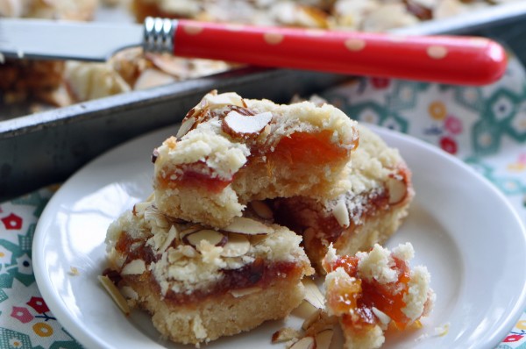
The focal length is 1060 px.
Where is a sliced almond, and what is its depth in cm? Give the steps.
Pixel: (247, 226)
Opposite edges: (223, 228), (273, 230)
Apparent size = sqrt((273 - 223)^2 + (230 - 228)^2) = 50 px
Real size: about 1.3 cm
Distance from the camera = focal length * real size / apparent size = 1060 * 1.3 / 50 = 27.6 cm
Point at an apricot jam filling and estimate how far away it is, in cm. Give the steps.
Pixel: (369, 295)
Opposite edges: (330, 291), (402, 299)
Apparent size = sqrt((402 - 330)^2 + (299 - 291)^2) = 72 px
Real size: about 1.9 cm
Distance from the camera = focal length * real size / apparent size = 1060 * 1.9 / 72 = 28.0 cm
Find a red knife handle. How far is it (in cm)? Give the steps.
Pixel: (344, 51)
Opposite edges: (174, 38), (505, 64)
Apparent size = sqrt((505 - 174)^2 + (64 - 38)^2) = 332 px
Real size: about 11.6 cm
Distance from the camera = focal length * real size / apparent size = 1060 * 11.6 / 332 = 37.0 cm
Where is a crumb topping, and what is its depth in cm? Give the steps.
Pixel: (191, 253)
Opposite edges: (109, 246), (303, 253)
Apparent size = sqrt((303 - 109)^2 + (253 - 246)^2) = 194 px
Real size: about 5.2 cm
Distance from the camera = focal length * real size / apparent size = 1060 * 5.2 / 194 = 28.4 cm
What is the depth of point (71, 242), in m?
0.302
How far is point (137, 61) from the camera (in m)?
0.393
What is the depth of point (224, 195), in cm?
27.7
